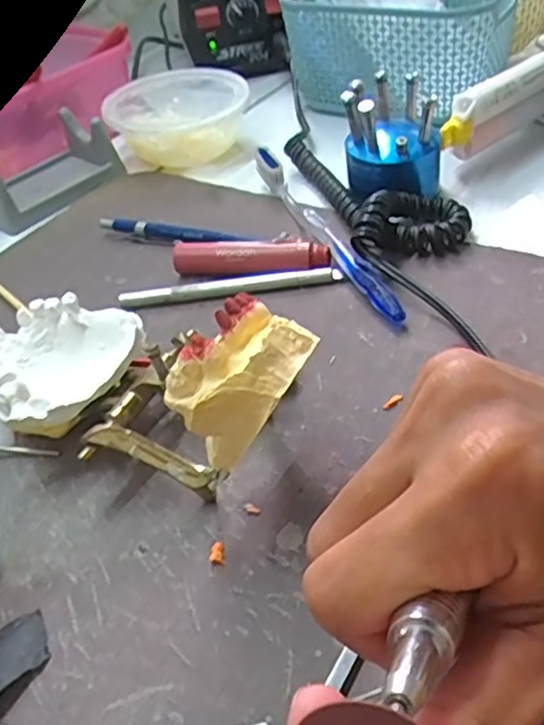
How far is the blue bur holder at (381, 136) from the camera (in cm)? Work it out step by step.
Edges: (382, 69), (382, 190)
Physical size across the view ≈ 7.4 cm
Size in the image = 190 - 69 = 121 px
Focal length ≈ 660 px
Distance from the camera = focal length × physical size / size in the image = 660 × 7.4 / 121 = 40.4 cm
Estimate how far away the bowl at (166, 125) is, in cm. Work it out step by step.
Edges: (101, 106), (246, 105)
Physical size across the view ≈ 10.9 cm
Size in the image = √((246 - 101)² + (106 - 105)²) = 145 px
Distance from the camera = focal length × physical size / size in the image = 660 × 10.9 / 145 = 49.6 cm
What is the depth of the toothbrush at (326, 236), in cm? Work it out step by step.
Edges: (255, 156), (404, 324)
Physical size across the view ≈ 13.0 cm
Size in the image = √((404 - 255)² + (324 - 156)²) = 225 px
Distance from the camera = focal length × physical size / size in the image = 660 × 13.0 / 225 = 38.1 cm
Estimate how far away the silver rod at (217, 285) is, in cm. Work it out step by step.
Edges: (119, 302), (341, 272)
Physical size across the view ≈ 12.1 cm
Size in the image = √((341 - 119)² + (302 - 272)²) = 224 px
Distance from the camera = focal length × physical size / size in the image = 660 × 12.1 / 224 = 35.7 cm
